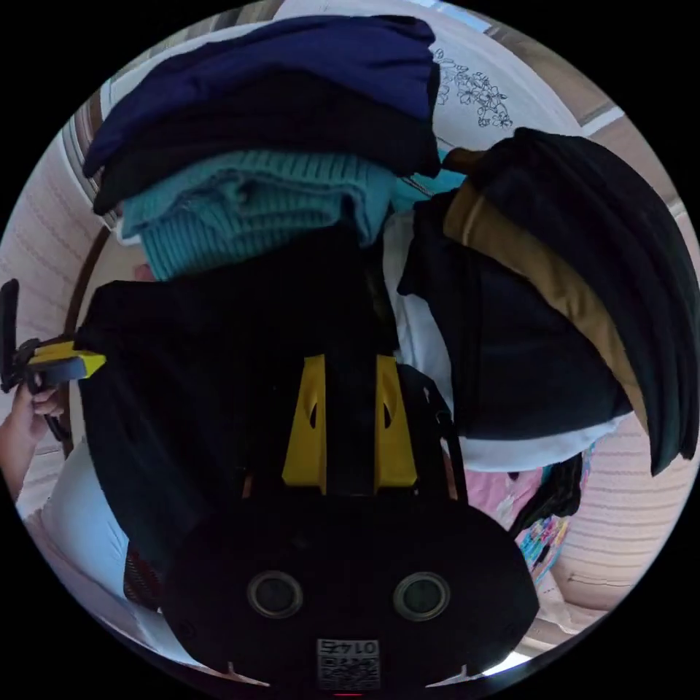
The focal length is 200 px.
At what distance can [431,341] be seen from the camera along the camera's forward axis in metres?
0.147

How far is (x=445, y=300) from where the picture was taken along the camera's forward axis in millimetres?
129

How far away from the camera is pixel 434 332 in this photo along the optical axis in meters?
0.144

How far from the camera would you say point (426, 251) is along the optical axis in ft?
0.411

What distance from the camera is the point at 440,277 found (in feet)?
0.413

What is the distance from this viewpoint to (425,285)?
136 millimetres
